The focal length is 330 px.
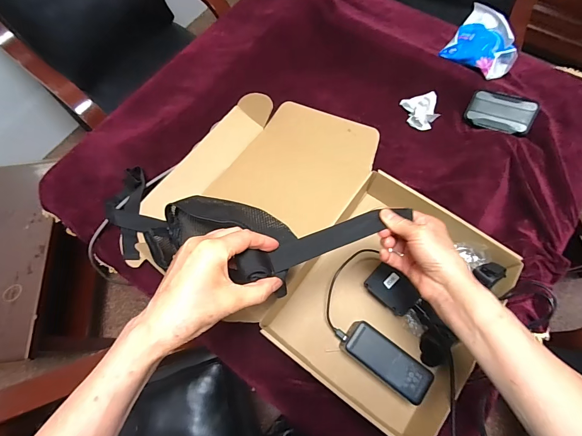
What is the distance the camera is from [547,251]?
61.4cm

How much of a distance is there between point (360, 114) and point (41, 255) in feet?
3.194

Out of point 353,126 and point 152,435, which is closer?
point 353,126

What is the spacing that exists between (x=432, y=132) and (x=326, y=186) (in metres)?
0.312

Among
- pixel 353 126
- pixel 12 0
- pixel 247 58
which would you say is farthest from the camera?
pixel 12 0

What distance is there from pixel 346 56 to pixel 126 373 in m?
0.781

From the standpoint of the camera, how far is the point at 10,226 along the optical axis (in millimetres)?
1106

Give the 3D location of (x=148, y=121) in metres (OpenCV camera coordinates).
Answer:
(-0.320, -0.216, 0.723)

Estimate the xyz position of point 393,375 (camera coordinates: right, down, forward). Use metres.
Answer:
(0.150, 0.231, 0.485)

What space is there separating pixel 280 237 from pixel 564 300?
1.355 metres

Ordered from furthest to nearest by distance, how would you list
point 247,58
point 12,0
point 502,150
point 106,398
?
point 12,0, point 247,58, point 502,150, point 106,398

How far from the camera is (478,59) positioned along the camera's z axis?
0.719 m

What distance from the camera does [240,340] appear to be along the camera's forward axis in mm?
564

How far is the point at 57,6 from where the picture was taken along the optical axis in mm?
1005

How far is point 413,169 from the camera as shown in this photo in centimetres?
72.1

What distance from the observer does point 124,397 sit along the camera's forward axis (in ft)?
0.879

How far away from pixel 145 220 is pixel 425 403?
563 millimetres

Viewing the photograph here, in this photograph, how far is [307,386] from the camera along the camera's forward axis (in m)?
0.553

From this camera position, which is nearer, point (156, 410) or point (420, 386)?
point (420, 386)

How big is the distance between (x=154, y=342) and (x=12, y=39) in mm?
1304

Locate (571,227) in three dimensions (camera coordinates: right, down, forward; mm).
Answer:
(544, 18, 646)

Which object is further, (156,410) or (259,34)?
(259,34)

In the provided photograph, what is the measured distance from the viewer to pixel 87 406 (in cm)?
25.5
